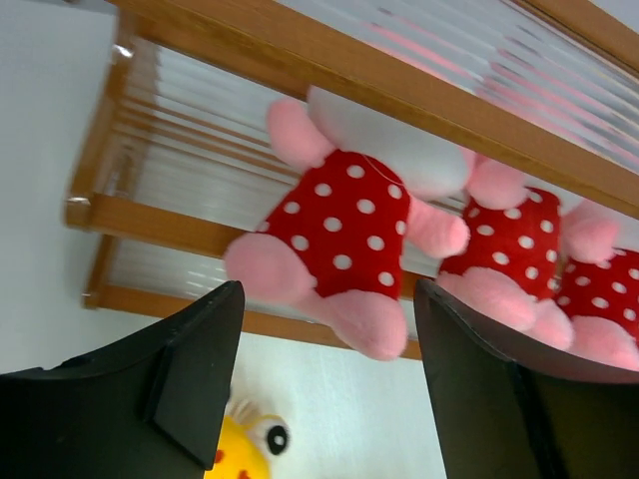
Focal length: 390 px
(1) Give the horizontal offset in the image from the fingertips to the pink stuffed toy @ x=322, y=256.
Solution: Left by 0.2 cm
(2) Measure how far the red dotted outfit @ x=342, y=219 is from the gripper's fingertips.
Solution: 6.2 cm
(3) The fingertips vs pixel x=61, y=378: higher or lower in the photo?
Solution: Higher
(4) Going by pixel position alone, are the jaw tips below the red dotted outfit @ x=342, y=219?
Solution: Yes
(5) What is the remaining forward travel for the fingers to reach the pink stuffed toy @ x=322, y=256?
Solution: 4.1 cm
